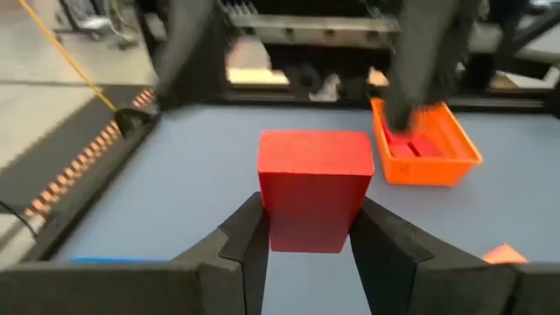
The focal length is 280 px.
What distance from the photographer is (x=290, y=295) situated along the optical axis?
28.2cm

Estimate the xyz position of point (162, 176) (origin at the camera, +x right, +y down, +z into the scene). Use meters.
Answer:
(-0.179, 0.024, 0.422)

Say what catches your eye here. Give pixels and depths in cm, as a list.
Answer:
- red tray (427, 143): 43.1 cm

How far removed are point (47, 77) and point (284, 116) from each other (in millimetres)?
3464

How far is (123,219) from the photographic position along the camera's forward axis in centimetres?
36.2

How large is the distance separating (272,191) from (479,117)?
0.57 metres

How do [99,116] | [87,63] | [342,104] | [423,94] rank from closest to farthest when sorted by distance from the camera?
[423,94], [342,104], [99,116], [87,63]

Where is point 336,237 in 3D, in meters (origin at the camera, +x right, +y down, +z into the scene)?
(0.020, 0.029, 0.107)

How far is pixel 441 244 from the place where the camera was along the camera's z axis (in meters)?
0.07

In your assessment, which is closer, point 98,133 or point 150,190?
point 150,190

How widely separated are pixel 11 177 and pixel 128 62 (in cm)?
184.1

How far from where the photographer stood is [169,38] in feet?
0.37

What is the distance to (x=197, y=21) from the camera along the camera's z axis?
12.1 centimetres

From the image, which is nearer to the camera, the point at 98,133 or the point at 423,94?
the point at 423,94

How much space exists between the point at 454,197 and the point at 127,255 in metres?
0.41

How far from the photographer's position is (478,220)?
34.1cm

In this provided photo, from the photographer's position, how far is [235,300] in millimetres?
60

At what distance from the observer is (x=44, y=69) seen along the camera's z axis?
3.05 metres
